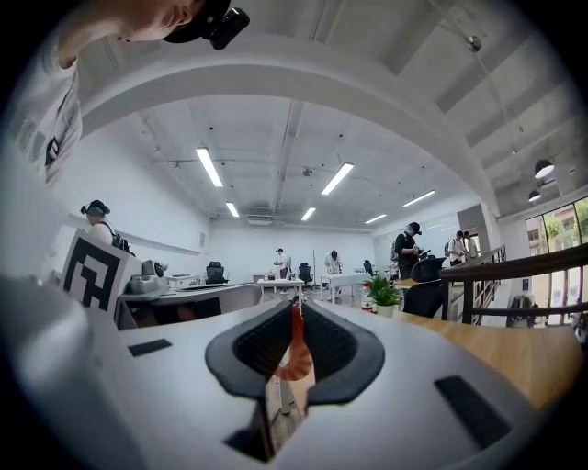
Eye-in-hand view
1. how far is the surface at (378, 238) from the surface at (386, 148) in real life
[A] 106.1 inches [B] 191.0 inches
[B]
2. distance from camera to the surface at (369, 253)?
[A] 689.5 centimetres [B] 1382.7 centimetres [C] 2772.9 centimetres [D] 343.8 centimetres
[A]
